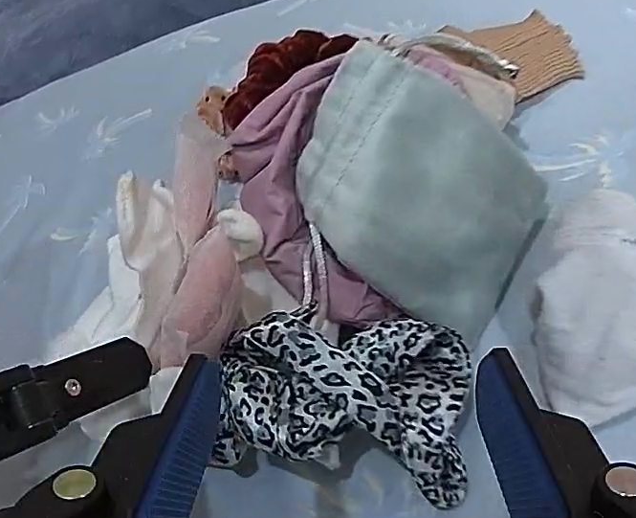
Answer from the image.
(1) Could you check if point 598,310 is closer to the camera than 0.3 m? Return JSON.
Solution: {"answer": true}
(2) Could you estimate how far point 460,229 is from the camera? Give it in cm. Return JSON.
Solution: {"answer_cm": 20.0}
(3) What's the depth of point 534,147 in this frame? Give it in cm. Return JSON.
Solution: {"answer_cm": 24.6}
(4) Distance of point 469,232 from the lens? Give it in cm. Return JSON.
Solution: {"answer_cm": 20.1}
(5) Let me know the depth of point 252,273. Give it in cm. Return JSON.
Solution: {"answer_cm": 20.4}
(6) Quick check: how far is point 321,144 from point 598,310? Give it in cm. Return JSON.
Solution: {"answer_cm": 11.2}
